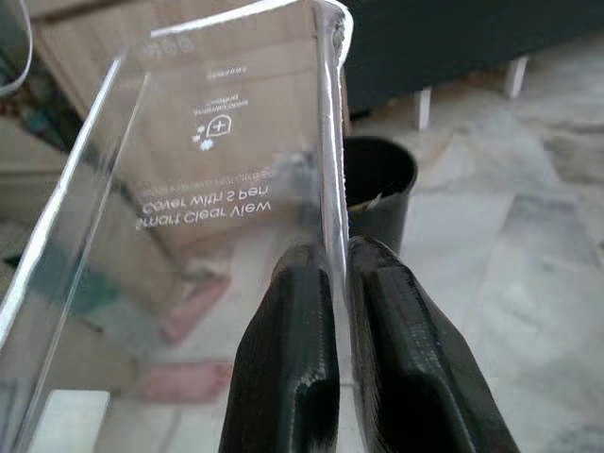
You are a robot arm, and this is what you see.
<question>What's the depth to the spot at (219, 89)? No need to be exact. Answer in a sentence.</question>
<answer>The camera is separated from the spot at (219, 89) by 0.15 m.</answer>
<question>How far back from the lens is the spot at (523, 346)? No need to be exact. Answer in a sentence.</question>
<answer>The depth of the spot at (523, 346) is 0.83 m.</answer>
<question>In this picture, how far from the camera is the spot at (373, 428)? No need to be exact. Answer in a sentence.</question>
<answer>The z-distance from the camera to the spot at (373, 428) is 0.07 m.</answer>
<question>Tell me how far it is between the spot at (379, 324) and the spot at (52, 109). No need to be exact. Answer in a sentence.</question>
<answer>The spot at (52, 109) lies at a distance from the spot at (379, 324) of about 1.15 m.</answer>
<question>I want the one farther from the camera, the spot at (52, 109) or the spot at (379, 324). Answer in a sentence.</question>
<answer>Out of the spot at (52, 109) and the spot at (379, 324), the one further from the camera is the spot at (52, 109).</answer>
